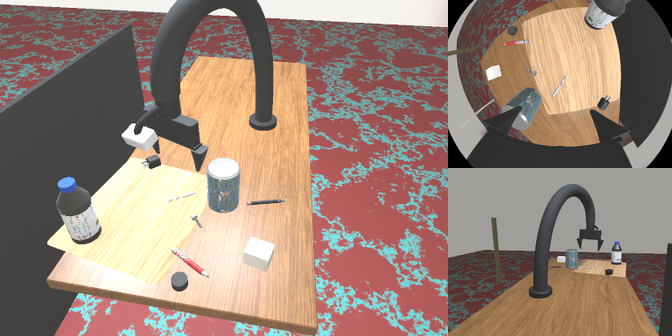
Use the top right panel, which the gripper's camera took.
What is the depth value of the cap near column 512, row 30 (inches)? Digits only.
5.9

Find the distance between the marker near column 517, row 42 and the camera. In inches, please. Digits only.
6.6

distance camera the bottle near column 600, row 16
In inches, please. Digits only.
3.5

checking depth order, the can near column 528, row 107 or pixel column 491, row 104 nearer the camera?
can near column 528, row 107

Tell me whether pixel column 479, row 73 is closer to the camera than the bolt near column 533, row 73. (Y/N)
N.

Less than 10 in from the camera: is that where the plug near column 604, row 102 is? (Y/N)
Y.

